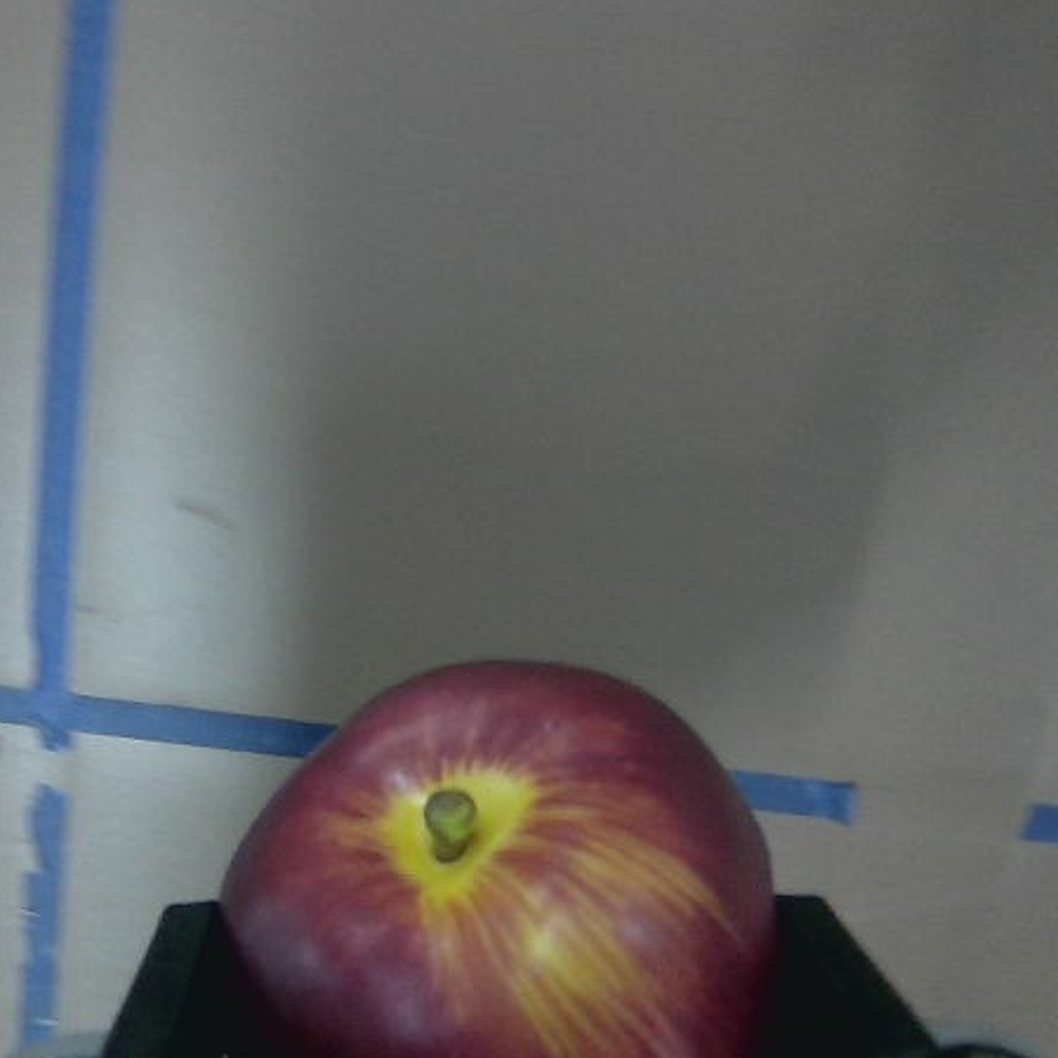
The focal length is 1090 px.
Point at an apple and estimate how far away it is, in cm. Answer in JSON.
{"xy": [500, 903], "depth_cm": 12.0}
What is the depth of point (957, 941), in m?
0.270
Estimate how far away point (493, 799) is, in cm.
12.9
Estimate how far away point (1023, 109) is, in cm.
22.1
